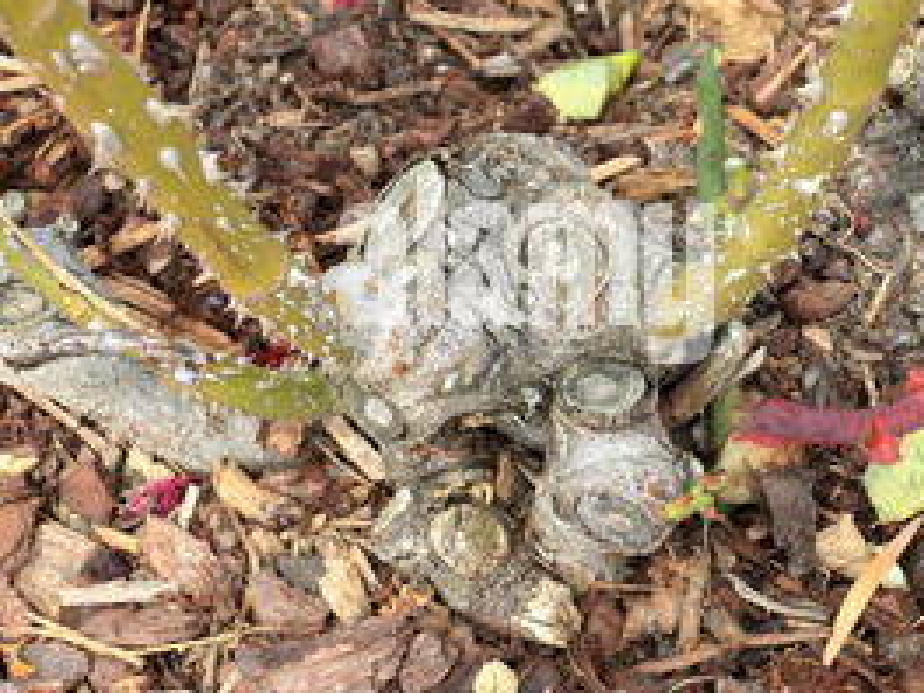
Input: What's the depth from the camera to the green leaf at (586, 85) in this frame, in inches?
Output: 32.5 inches
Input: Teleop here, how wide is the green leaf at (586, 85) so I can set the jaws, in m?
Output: 0.018 meters
